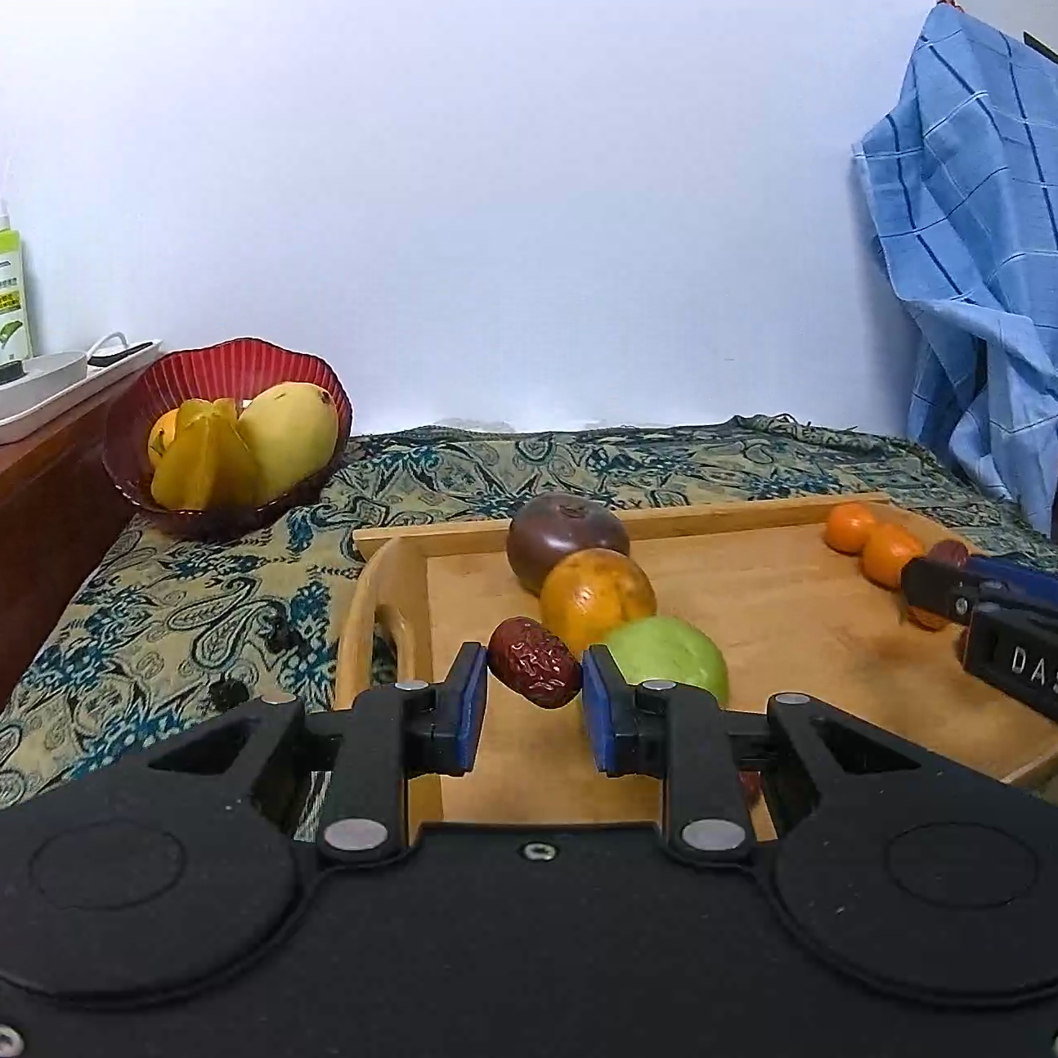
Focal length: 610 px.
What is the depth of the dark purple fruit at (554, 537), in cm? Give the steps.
True span ~ 6.1 cm
Edge pixels: (507, 558), (611, 512)
Span in pixels = sqrt((611 - 507)**2 + (558 - 512)**2) = 114 px
Distance from the camera = focal length * true span / span in pixels = 610 * 6.1 / 114 = 32.6 cm
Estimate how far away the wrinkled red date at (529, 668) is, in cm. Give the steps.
True span ~ 1.8 cm
Edge pixels: (512, 690), (556, 637)
Span in pixels = sqrt((556 - 512)**2 + (690 - 637)**2) = 69 px
Distance from the camera = focal length * true span / span in pixels = 610 * 1.8 / 69 = 15.9 cm
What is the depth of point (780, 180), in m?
0.632
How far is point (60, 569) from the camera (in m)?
0.380
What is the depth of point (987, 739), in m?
0.221
